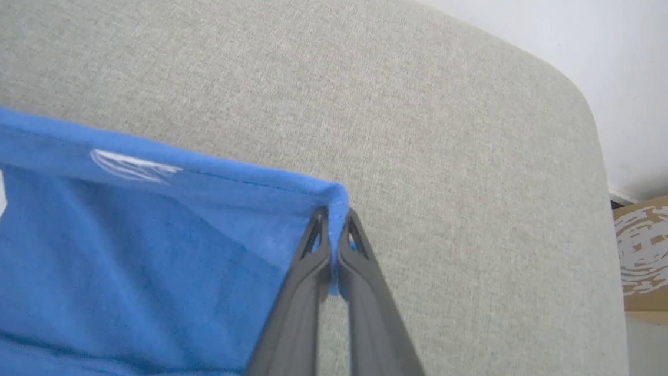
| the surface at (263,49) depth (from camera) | 21.9 cm |
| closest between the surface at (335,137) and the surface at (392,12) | The surface at (335,137) |
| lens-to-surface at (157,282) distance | 15.2 cm |
